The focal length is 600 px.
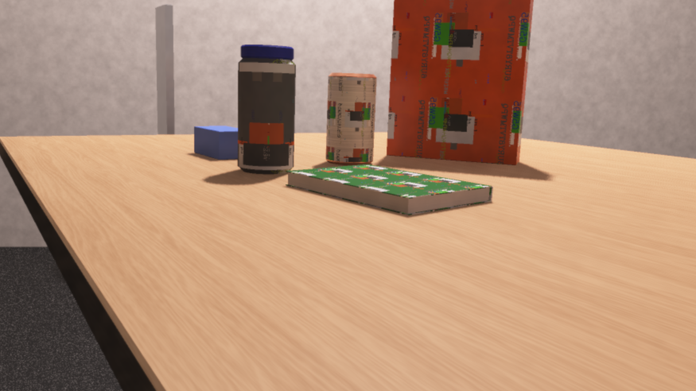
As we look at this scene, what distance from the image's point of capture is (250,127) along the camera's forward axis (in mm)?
695

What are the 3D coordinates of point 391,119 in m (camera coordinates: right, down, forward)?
(0.068, -0.118, 0.940)

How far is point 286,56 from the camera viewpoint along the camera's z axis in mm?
692

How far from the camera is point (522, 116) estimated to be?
0.901 m

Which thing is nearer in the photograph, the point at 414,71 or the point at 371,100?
the point at 371,100

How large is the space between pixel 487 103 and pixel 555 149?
1.101 ft

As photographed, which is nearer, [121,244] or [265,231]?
[121,244]

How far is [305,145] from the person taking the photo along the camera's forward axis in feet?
3.455

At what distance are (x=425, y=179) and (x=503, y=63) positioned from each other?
343 millimetres

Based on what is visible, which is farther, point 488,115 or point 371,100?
point 488,115

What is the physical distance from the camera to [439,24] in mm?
892

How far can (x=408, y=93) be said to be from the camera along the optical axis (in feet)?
3.032

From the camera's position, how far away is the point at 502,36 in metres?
0.864

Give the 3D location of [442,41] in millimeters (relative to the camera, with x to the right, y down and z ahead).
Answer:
(140, -228, 894)

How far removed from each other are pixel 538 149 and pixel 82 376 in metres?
1.734

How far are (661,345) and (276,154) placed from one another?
503mm

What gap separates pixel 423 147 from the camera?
0.929m
